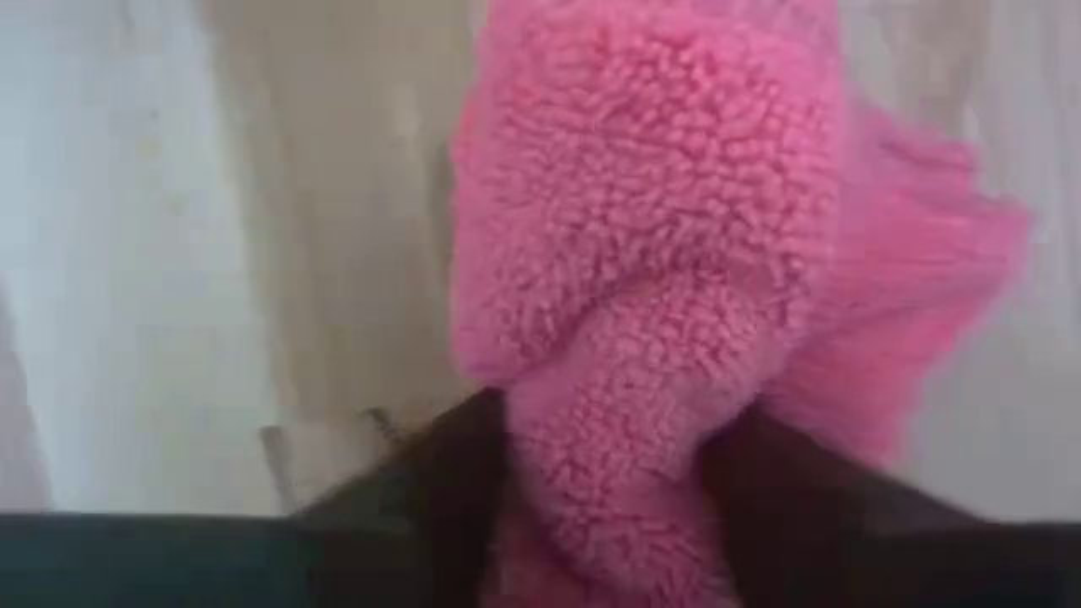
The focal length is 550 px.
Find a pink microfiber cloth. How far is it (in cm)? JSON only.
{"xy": [678, 254], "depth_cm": 7.4}
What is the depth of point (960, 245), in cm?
9.0
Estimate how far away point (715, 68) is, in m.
0.070
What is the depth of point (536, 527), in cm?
8.3
